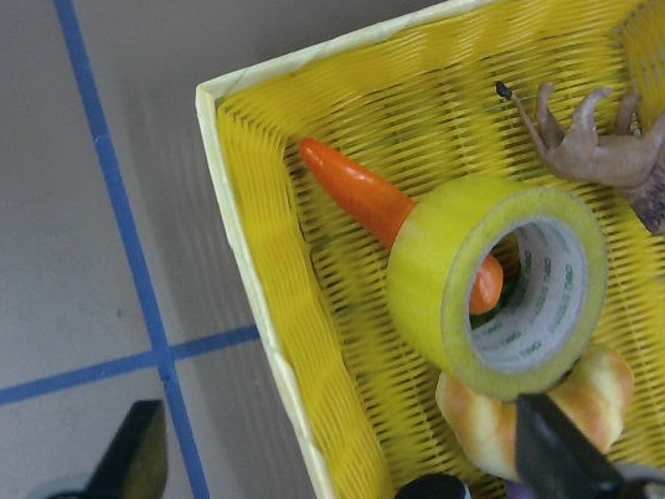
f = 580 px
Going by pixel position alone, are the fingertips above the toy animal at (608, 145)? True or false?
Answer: False.
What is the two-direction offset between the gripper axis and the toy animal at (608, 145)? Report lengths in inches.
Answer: It's 6.5 in to the right and 2.8 in up in the gripper's frame.
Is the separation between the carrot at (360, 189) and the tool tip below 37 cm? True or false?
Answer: true
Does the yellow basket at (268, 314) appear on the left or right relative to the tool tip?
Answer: From what I can see, left.
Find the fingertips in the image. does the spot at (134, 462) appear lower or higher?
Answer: The spot at (134, 462) is lower in the image.
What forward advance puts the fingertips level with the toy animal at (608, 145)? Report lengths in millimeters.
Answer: Approx. 174 mm.
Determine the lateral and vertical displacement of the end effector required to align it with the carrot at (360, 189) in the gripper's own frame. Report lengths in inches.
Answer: To center the carrot at (360, 189) on the tool axis, the gripper moves 1.0 in to the right and 1.8 in up.
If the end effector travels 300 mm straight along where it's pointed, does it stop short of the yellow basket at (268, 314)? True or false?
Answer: false
